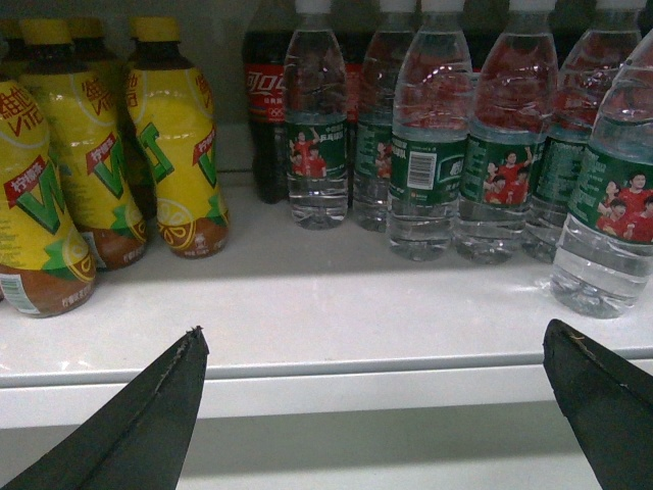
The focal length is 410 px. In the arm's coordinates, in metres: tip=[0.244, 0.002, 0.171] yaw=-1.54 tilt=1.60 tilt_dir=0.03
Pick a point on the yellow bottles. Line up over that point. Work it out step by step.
Yellow bottles: pixel (174, 153)
Where the gripper would land: below the image
Offset right in the image ≈ -0.139 m
Offset up in the image ≈ 0.259 m
Image right, in the arm's axes = (cos(yaw), sin(yaw)) = (cos(-1.54), sin(-1.54)) = (0.031, -1.000)
Image up, in the arm's axes = (-sin(yaw), cos(yaw)) = (1.000, 0.031)
Move = offset right × image right + offset up × image up = -0.139 × (0.031, -1.000) + 0.259 × (1.000, 0.031) = (0.255, 0.147) m
Target = tip + move = (0.244, 0.002) + (0.255, 0.147) = (0.499, 0.149) m
Length of the move = √(0.255² + 0.147²) = 0.294 m
Already lined up (within 0.02 m)? 0.294 ≥ 0.02, so no
